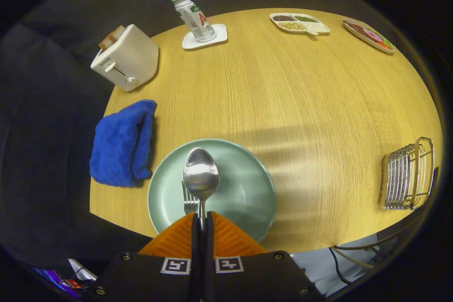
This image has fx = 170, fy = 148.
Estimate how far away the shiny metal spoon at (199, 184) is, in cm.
16.0
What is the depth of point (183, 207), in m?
0.253
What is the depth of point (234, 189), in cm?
23.1
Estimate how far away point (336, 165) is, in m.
0.188
